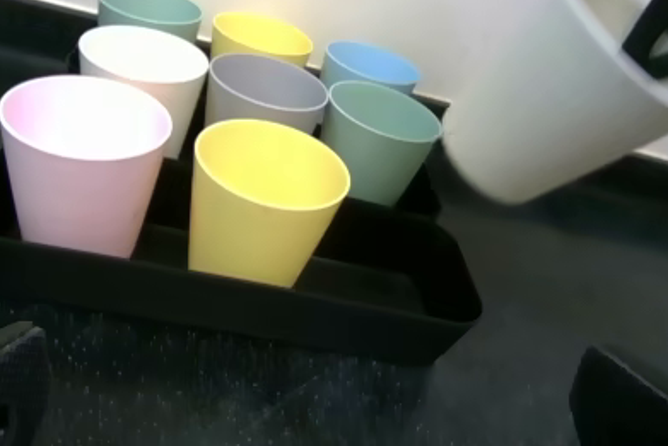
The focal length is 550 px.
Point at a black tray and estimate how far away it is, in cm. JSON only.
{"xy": [337, 316], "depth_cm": 30.0}
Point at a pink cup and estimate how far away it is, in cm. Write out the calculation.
Location: (86, 129)
Endpoints: (62, 246), (92, 77)
Size in the image = √((92 − 62)² + (246 − 77)²) = 172 px
True size ≈ 9.2 cm
Distance from the camera = focal length × true size ÷ size in the image = 550 × 9.2 ÷ 172 = 29.4 cm
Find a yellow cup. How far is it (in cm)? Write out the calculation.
Location: (272, 180)
Endpoints: (251, 278), (279, 125)
Size in the image = √((279 − 251)² + (278 − 125)²) = 156 px
True size ≈ 8.9 cm
Distance from the camera = focal length × true size ÷ size in the image = 550 × 8.9 ÷ 156 = 31.4 cm
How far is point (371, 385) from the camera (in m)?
0.31
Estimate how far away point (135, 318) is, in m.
0.30
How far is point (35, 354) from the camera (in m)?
0.10
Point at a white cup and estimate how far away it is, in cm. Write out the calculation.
Location: (140, 57)
Endpoints: (105, 26), (193, 112)
Size in the image = √((193 − 105)² + (112 − 26)²) = 123 px
True size ≈ 8.2 cm
Distance from the camera = focal length × true size ÷ size in the image = 550 × 8.2 ÷ 123 = 36.7 cm
